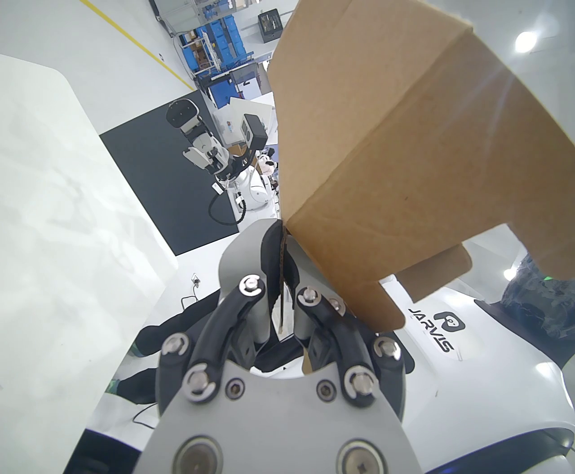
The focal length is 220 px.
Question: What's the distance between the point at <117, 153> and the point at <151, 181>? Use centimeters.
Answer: 20.5 cm

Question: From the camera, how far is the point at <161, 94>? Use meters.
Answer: 2.970 m

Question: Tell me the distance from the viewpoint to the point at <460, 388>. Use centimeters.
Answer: 21.3 cm

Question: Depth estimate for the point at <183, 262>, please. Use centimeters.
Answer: 207.0 cm

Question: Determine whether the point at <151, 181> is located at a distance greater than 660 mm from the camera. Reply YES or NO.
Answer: YES

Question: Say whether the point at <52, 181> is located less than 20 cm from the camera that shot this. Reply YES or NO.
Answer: NO

